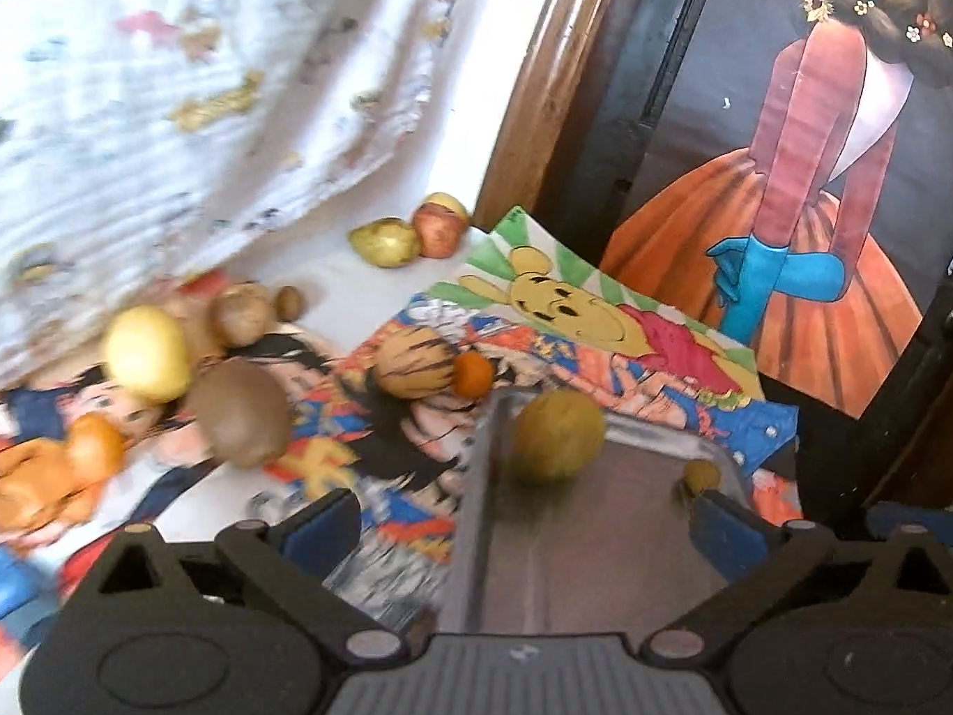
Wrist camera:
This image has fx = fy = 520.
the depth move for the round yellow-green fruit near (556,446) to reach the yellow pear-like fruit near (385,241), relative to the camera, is farther
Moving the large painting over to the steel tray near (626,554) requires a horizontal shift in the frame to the left.
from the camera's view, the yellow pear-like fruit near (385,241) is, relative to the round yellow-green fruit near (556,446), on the left.
